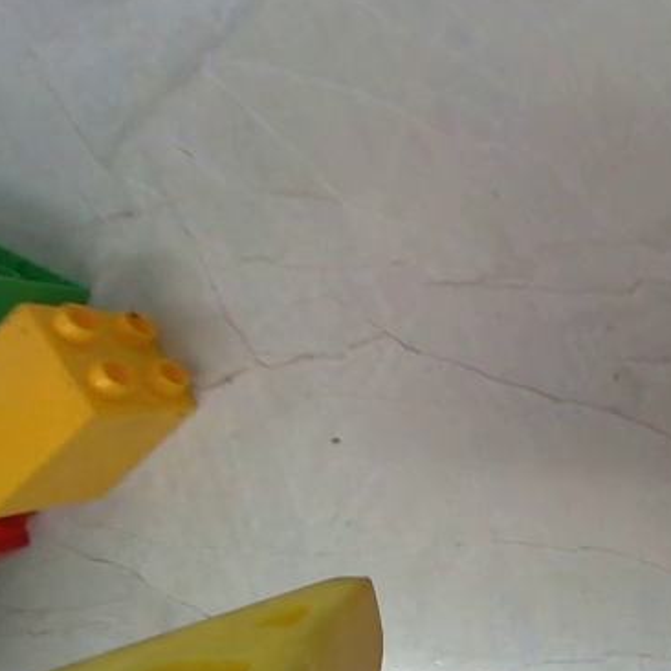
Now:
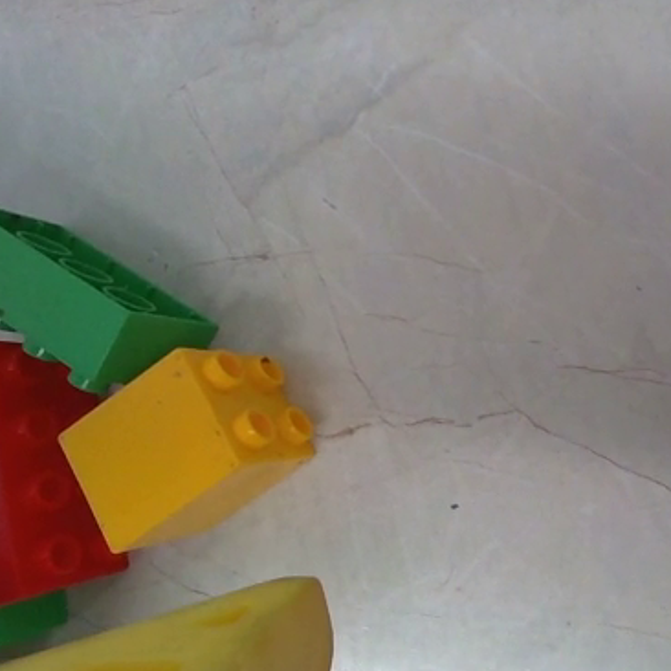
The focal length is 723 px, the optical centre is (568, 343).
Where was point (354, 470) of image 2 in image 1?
[236, 416]
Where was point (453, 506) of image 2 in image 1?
[334, 440]
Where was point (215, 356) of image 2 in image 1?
[65, 311]
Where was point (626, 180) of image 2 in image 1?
[471, 85]
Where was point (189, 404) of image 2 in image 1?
[39, 358]
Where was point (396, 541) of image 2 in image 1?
[284, 483]
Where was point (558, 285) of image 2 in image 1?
[414, 202]
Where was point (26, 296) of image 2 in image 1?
out of view
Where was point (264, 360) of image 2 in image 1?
[132, 315]
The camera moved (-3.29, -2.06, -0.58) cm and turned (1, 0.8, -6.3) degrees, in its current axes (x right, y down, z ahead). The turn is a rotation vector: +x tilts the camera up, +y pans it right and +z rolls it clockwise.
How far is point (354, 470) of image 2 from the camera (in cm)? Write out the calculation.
Match in image 1: (236, 416)
Lens distortion: small
Without the rotation = (236, 416) rotated by (-1, -0.8, 6.3) degrees = (216, 392)
Disparity in x = 216 − 354 = -138 px
Pixels from centre = 216 − 568 = -352 px
Depth = (focal length × move right − pixels from centre × move ahead) / disparity = (723 × (-3.29) − (-352) × (-0.58)) / (-138) = (-2378.67 − 204.16) / (-138) = -2582.83 / (-138) = 18.7 cm
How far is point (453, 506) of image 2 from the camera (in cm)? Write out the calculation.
Match in image 1: (334, 440)
Lens distortion: small
Without the rotation = (334, 440) rotated by (-1, -0.8, 6.3) degrees = (312, 426)
Disparity in x = 312 − 453 = -141 px
Pixels from centre = 312 − 568 = -256 px
Depth = (focal length × move right − pixels from centre × move ahead) / disparity = (723 × (-3.29) − (-256) × (-0.58)) / (-141) = (-2378.67 − 148.48) / (-141) = -2527.15 / (-141) = 17.9 cm
